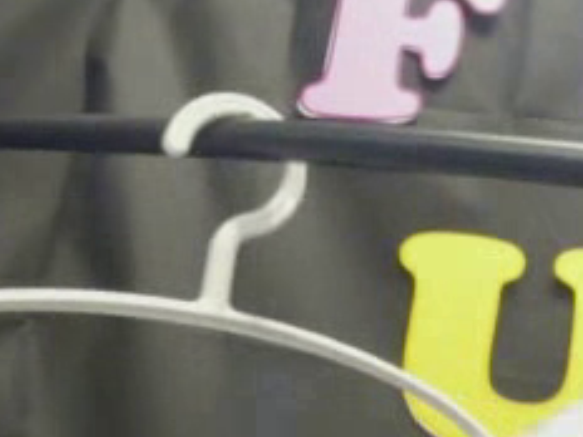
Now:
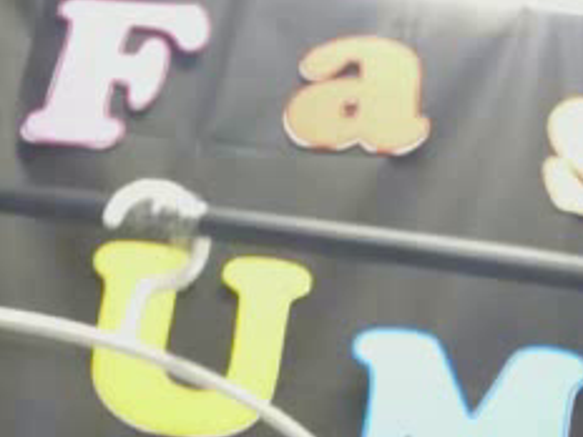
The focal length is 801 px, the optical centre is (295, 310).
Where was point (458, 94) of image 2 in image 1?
out of view
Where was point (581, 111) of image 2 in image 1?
out of view
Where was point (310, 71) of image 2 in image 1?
out of view
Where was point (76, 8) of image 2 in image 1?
out of view
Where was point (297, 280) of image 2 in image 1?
out of view
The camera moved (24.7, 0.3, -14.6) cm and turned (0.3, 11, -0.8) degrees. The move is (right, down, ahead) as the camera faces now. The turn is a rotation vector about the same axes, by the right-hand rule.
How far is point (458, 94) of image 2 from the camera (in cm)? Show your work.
In image 1: out of view, so can't triangulate
Depth by eye ≈ 118.9 cm
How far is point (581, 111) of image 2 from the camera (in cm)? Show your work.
In image 1: out of view, so can't triangulate
Depth by eye ≈ 109.3 cm
